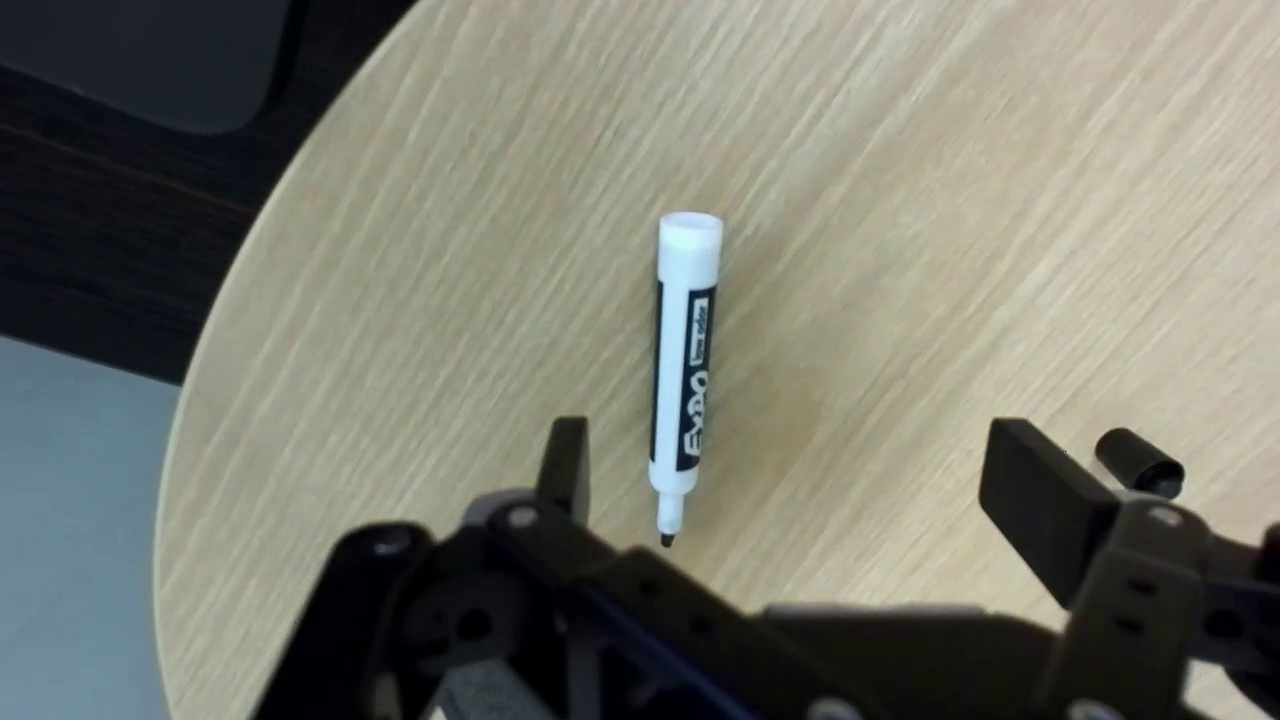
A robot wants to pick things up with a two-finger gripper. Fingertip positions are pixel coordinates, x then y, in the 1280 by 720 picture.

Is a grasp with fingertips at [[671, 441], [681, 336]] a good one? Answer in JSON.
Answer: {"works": false, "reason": "too_narrow"}

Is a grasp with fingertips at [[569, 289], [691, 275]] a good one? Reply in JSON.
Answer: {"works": false, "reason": "finger_hits_object"}

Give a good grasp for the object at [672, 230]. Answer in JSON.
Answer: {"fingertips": [[617, 390], [734, 391]]}

